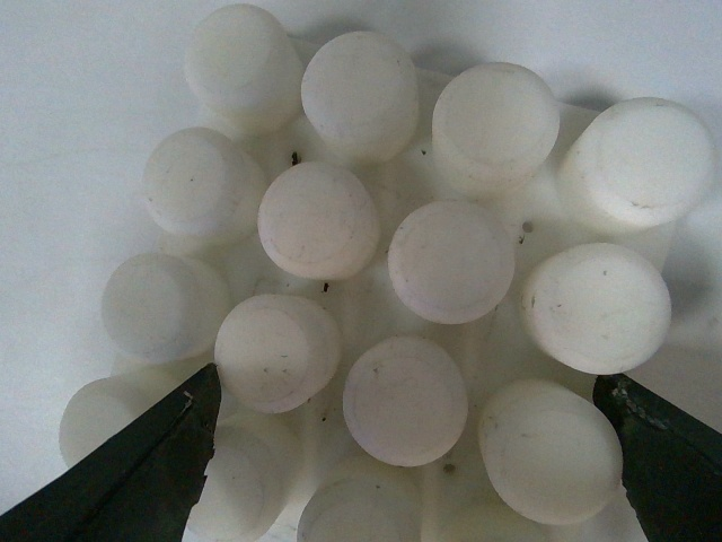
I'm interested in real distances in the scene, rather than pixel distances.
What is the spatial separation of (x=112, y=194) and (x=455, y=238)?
0.335 ft

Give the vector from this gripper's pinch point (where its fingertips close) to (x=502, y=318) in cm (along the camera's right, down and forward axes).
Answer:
(2.5, -1.3, 0.5)

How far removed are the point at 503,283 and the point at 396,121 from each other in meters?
0.040

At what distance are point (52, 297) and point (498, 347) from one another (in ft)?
0.422

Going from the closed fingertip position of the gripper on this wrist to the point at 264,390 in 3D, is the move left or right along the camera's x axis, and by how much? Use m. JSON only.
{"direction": "left", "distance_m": 0.028}

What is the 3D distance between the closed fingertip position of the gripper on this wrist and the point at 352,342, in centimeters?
1.6

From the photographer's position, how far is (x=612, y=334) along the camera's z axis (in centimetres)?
8.2

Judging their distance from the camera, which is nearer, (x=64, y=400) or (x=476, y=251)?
(x=476, y=251)

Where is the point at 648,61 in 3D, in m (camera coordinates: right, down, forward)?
(0.068, -0.051, 0.106)

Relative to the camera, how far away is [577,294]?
3.30 inches

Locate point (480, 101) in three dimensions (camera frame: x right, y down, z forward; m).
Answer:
(0.023, -0.035, 0.088)

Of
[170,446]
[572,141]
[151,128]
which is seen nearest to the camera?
[170,446]

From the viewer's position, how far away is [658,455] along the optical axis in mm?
79

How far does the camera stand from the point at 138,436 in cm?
7.6

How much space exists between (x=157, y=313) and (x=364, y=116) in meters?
0.062

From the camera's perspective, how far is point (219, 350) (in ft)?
0.313

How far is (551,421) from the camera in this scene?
85mm

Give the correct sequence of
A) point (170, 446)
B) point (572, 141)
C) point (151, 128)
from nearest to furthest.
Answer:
1. point (170, 446)
2. point (572, 141)
3. point (151, 128)

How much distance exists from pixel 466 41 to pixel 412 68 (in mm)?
29

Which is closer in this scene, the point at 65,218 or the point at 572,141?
the point at 572,141

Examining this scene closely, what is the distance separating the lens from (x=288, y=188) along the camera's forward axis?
0.094m

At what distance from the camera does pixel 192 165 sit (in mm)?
99

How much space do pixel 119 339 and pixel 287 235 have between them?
4.5 cm

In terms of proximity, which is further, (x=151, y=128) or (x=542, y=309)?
(x=151, y=128)

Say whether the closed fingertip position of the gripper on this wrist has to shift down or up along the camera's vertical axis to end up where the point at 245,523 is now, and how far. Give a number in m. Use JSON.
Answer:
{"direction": "down", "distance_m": 0.028}

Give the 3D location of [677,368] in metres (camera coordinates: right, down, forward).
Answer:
(0.072, 0.021, 0.101)

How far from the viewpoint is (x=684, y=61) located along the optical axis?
0.343 ft
